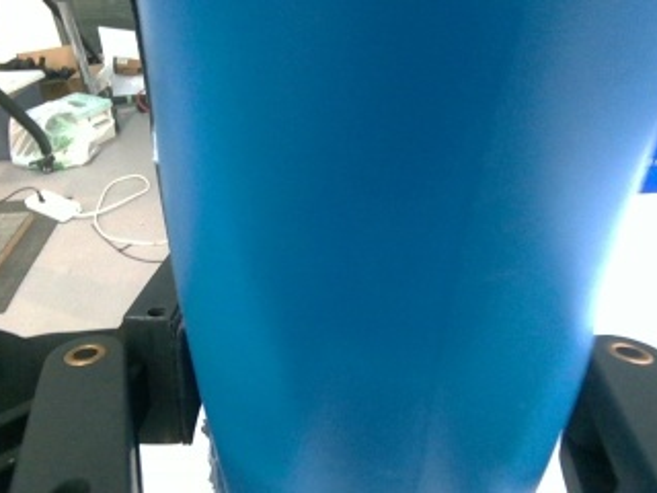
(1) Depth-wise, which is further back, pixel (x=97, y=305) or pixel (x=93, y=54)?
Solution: Pixel (x=93, y=54)
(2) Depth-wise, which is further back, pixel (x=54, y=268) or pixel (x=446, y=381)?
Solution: Pixel (x=54, y=268)
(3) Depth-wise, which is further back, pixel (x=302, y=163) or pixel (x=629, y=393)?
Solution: Pixel (x=629, y=393)
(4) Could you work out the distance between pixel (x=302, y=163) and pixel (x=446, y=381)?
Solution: 3.1 centimeters
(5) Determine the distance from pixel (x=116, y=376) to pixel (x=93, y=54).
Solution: 423.4 centimeters
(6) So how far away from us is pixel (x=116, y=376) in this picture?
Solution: 6.5 centimeters
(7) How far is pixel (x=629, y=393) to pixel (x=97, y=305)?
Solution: 152.6 centimeters
